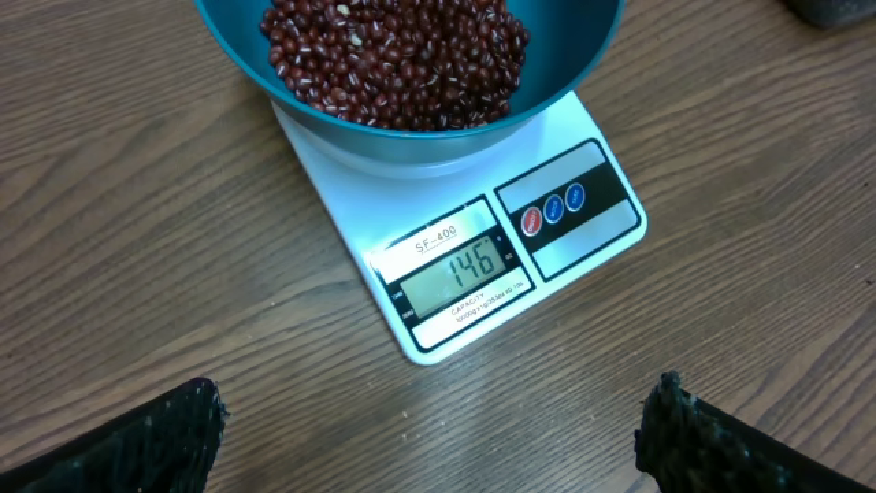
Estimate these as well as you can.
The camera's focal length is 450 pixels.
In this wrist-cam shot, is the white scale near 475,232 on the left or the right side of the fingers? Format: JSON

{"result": "right"}

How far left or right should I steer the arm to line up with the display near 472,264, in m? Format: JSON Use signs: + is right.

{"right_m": 0.017}

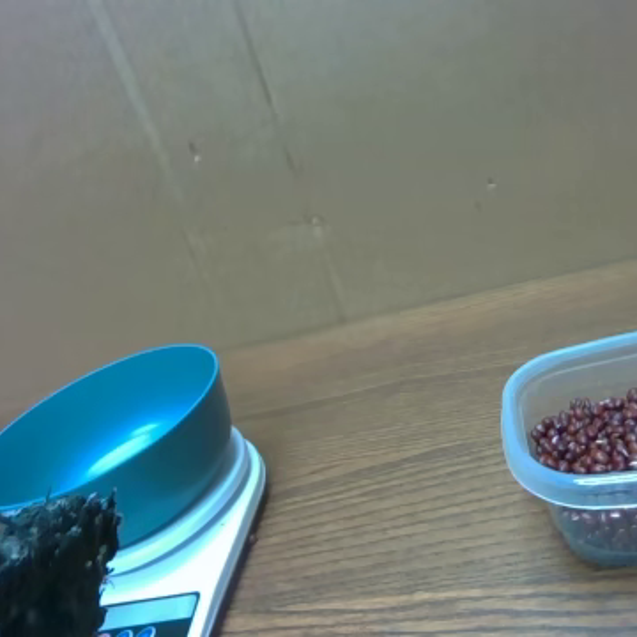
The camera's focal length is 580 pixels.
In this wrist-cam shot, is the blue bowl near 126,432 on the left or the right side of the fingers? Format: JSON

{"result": "left"}

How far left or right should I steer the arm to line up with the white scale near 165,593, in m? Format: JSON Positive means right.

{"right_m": -0.133}

